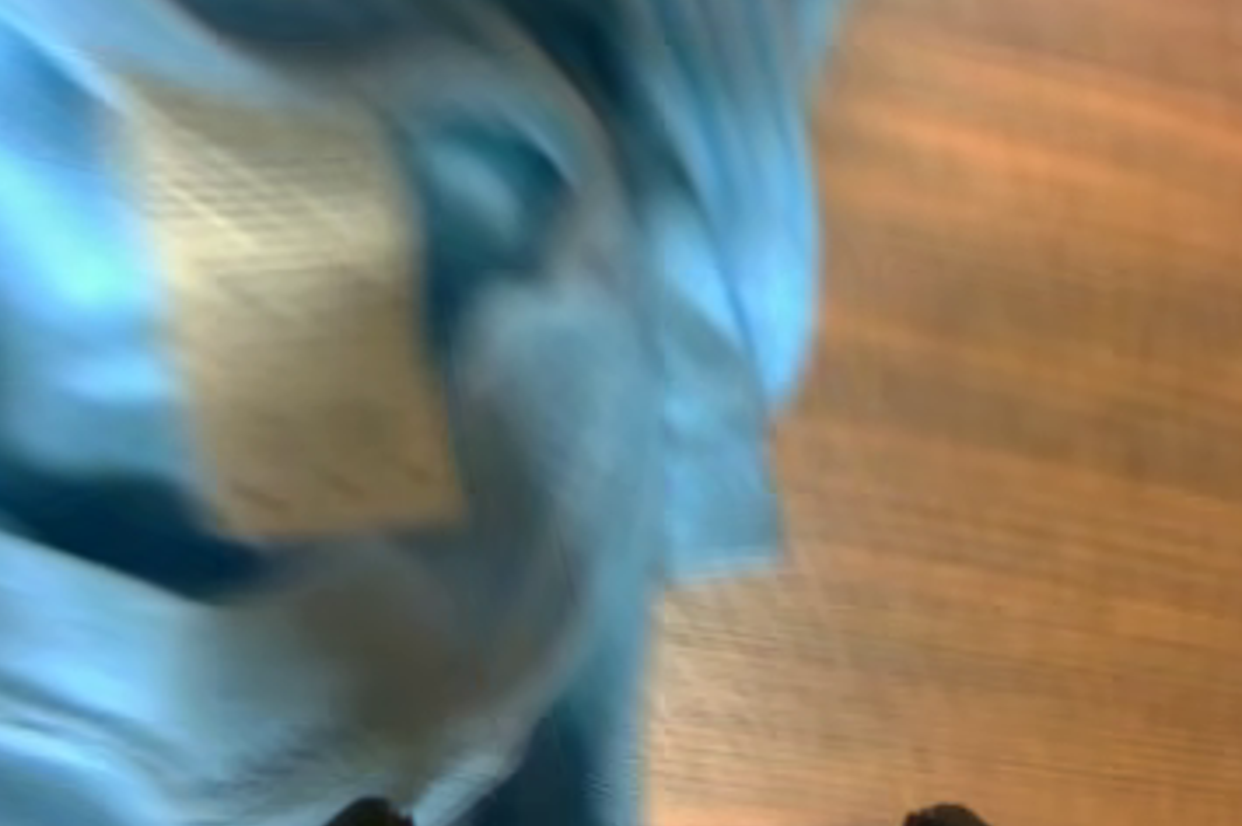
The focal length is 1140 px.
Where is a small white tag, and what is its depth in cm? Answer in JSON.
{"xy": [281, 225], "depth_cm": 15.7}
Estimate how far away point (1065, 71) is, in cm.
15.4
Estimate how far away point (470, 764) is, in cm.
18.2
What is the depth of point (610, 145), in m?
0.15
